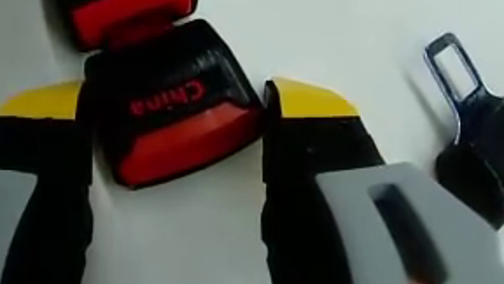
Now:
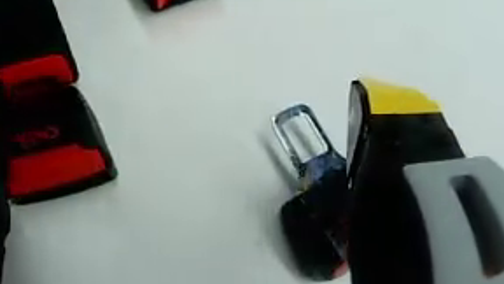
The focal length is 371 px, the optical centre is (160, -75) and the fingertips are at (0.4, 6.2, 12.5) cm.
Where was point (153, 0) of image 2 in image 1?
out of view
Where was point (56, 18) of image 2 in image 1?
out of view
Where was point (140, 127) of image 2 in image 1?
[274, 60]
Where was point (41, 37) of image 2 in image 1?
out of view
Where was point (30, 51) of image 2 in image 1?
out of view
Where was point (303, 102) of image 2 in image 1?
[449, 31]
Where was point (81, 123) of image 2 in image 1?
[222, 70]
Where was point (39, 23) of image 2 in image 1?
out of view
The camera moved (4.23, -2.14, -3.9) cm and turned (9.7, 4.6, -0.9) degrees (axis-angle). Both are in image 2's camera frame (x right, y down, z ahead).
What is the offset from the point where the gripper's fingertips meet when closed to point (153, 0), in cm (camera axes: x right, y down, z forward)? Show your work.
In image 1: out of view, so can't triangulate
Depth by eye ≈ 21.9 cm
Right of the camera = (x - centre x) × depth / focal length = (153 - 160) × 21.9 / 371 = -0.4 cm
Down from the camera = (y - centre y) × depth / focal length = (0 - (-75)) × 21.9 / 371 = 4.4 cm
Offset = (right, down, depth) - fingertips = (-0.4, 4.4, 21.9) - (0.4, 6.2, 12.5) = (-0.8, -1.8, 9.4) cm
Between the fingers? no
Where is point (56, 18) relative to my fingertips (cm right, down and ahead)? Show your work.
In image 1: out of view, so can't triangulate
Depth by eye ≈ 18.4 cm
Right of the camera ≈ -5.4 cm
Down from the camera ≈ 4.8 cm
Offset = (right, down, depth) - fingertips = (-5.4, 4.8, 18.4) - (0.4, 6.2, 12.5) = (-5.8, -1.4, 5.9) cm
Between the fingers? no
